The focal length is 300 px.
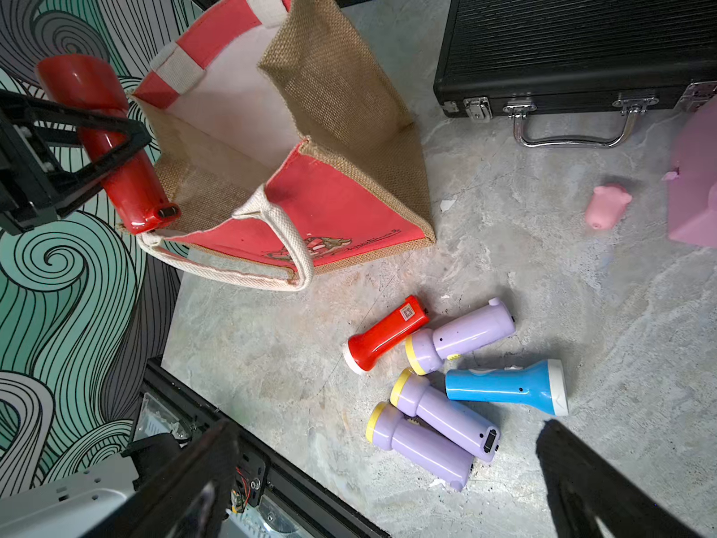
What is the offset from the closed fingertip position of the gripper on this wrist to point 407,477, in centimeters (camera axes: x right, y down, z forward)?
(5.4, 19.1, 27.8)

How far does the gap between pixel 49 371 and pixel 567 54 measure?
89.4cm

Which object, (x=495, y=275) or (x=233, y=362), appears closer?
(x=495, y=275)

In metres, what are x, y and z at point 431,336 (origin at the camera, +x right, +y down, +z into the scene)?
(0.088, 0.074, 0.353)

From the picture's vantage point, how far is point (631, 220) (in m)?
0.288

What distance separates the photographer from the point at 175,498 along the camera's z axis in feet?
0.250

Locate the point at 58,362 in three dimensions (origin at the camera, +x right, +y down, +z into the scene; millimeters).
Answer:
(-540, 158, 592)

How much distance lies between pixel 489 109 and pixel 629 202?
0.176 meters

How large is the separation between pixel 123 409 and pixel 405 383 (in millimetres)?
661

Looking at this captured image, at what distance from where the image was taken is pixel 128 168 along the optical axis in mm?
260

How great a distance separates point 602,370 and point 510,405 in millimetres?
96

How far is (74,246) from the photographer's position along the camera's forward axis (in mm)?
579

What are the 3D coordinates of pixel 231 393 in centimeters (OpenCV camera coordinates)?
(-22.1, 20.5, 55.3)

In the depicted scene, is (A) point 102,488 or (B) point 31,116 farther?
(A) point 102,488

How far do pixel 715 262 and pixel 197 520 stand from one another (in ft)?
1.355

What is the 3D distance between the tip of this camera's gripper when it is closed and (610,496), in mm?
58

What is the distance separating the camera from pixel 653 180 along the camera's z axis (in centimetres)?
28.2

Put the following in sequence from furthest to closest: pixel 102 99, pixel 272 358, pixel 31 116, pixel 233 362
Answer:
1. pixel 233 362
2. pixel 272 358
3. pixel 102 99
4. pixel 31 116

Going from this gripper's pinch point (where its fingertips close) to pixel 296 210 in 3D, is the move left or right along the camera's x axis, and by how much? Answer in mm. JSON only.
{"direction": "left", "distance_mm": 61}

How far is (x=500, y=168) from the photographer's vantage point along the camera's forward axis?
0.364 metres

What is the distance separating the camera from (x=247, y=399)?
530mm

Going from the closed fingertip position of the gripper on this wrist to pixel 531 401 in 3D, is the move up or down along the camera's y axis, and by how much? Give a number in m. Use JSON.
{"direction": "down", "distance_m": 0.071}

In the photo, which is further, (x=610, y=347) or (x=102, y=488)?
(x=102, y=488)

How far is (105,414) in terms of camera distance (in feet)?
2.166

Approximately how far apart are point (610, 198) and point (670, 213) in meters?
0.051

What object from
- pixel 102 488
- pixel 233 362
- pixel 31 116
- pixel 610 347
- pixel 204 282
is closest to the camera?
pixel 31 116

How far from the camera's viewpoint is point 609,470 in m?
0.067
